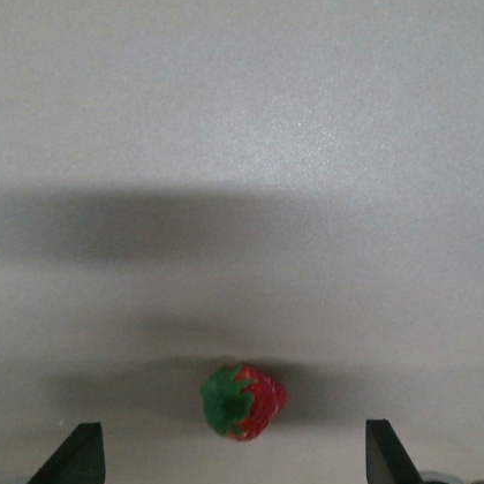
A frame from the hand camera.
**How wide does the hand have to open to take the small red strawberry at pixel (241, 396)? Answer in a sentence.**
The physical width of the small red strawberry at pixel (241, 396) comes out to 1.3 inches.

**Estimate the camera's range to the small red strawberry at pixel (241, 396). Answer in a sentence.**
The small red strawberry at pixel (241, 396) sits 7.4 inches from the camera.

